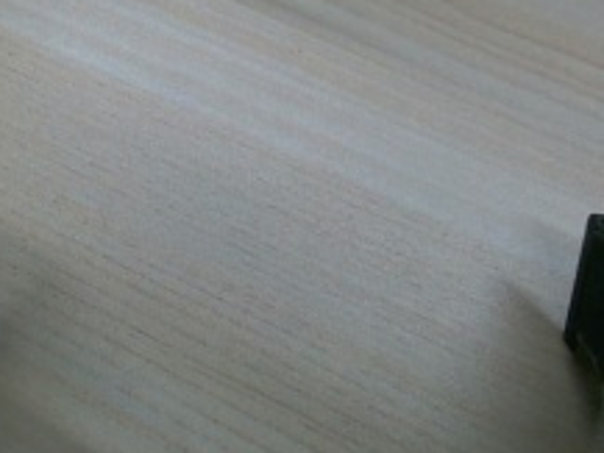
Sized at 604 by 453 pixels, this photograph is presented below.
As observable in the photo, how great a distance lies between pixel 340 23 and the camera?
12.7cm

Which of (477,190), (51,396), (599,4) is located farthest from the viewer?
(599,4)

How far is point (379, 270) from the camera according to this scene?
0.106m

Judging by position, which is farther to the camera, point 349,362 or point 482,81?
point 482,81

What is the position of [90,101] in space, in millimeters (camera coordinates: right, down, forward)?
(-41, -24, 112)

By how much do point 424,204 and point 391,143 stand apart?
0.013 meters

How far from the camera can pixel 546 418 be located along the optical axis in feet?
0.325

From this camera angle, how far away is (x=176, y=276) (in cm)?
10.0

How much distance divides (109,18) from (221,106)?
3.3cm

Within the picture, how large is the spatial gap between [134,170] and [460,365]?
6.4 cm

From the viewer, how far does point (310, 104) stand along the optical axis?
118 millimetres

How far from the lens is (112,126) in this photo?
11.1 cm

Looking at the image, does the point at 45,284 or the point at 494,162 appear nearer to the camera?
the point at 45,284

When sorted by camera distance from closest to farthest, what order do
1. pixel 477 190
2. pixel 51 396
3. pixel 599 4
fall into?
pixel 51 396 → pixel 477 190 → pixel 599 4

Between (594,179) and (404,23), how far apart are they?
4.8 cm

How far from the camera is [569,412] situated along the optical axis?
10.0 centimetres

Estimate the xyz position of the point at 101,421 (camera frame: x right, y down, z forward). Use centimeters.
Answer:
(-3.0, 2.9, 9.0)

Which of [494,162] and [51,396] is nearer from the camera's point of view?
[51,396]

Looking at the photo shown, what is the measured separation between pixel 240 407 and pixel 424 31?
84 millimetres

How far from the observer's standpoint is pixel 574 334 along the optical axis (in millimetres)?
103

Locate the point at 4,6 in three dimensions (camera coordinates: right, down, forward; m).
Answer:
(-0.063, -0.047, 0.119)

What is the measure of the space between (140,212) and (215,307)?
22 mm

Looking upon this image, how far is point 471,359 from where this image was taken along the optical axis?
101 millimetres
